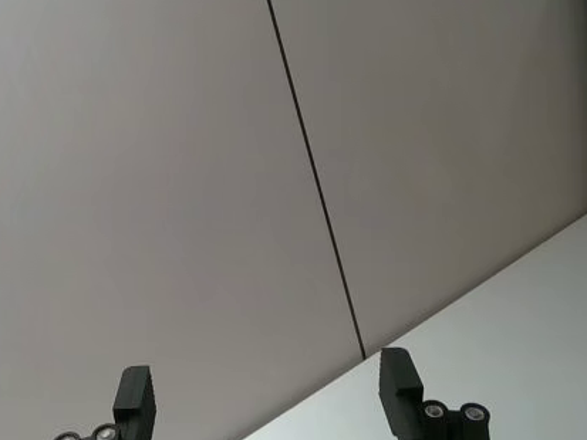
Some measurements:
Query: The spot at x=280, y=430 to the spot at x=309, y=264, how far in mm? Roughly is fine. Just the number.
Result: 163
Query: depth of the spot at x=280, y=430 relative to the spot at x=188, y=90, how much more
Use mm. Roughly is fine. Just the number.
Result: 87
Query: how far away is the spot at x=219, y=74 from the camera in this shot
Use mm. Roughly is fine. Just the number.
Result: 483
